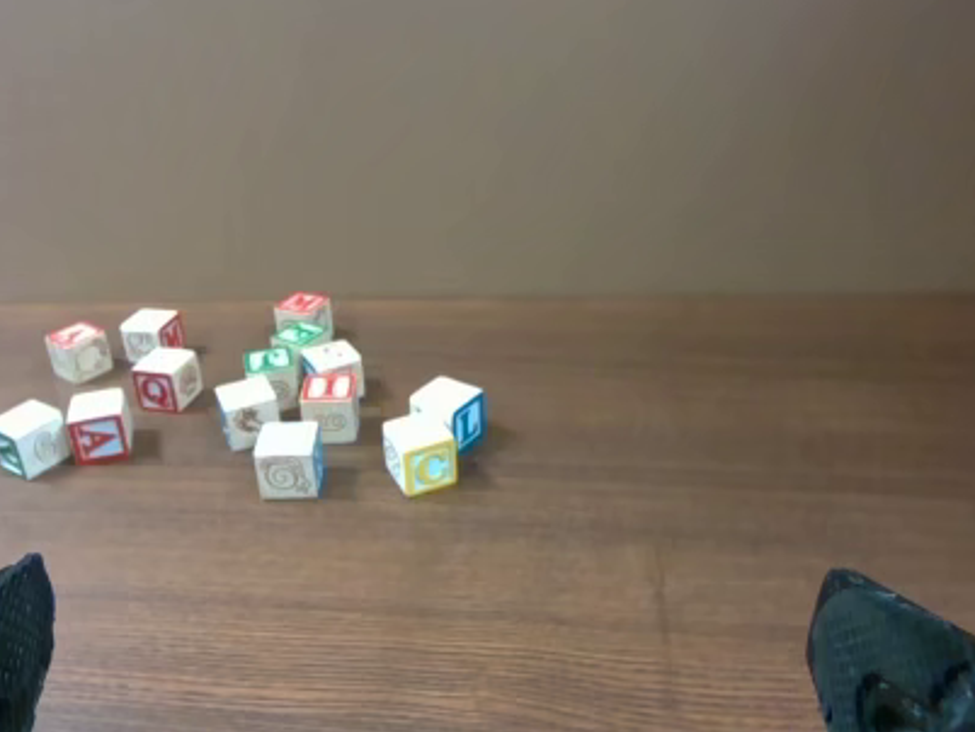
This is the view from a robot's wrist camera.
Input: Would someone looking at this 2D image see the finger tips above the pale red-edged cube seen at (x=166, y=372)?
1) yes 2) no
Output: 2
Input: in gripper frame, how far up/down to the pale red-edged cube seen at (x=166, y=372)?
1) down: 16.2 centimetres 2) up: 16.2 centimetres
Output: 1
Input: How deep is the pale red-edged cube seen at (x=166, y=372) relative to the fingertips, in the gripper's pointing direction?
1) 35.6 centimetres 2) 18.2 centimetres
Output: 1
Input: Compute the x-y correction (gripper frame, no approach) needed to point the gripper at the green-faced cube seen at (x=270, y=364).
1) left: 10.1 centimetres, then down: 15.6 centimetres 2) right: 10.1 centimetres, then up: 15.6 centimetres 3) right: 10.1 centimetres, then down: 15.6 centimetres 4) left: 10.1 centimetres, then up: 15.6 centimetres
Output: 1
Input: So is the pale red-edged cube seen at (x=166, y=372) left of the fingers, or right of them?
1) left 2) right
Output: 1
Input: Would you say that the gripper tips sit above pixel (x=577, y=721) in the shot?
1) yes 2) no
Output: 1
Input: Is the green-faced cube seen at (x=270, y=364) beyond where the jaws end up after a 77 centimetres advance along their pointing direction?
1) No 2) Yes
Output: 1
